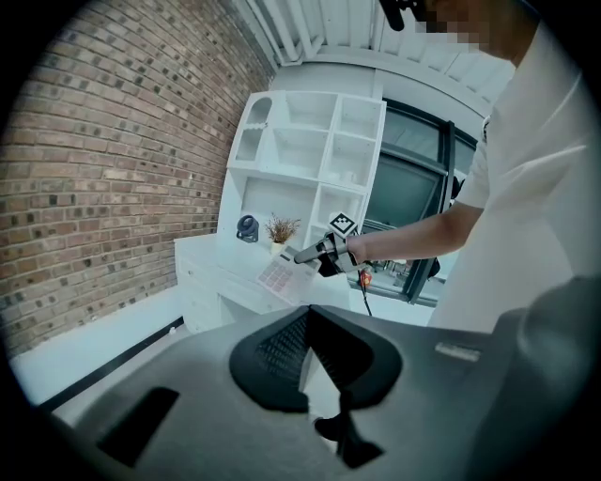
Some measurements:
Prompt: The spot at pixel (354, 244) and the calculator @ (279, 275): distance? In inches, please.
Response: 8.3

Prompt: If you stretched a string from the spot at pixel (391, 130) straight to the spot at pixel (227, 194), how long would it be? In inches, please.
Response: 74.1

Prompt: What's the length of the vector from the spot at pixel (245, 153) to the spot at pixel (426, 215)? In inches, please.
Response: 75.4

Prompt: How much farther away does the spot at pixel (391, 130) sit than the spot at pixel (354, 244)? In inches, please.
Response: 35.7

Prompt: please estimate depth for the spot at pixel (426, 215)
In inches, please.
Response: 51.5

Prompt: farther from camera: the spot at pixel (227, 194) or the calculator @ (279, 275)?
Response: spot at pixel (227, 194)

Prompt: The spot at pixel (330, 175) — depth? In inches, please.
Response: 39.8

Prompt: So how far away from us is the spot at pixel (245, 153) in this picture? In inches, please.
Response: 37.5

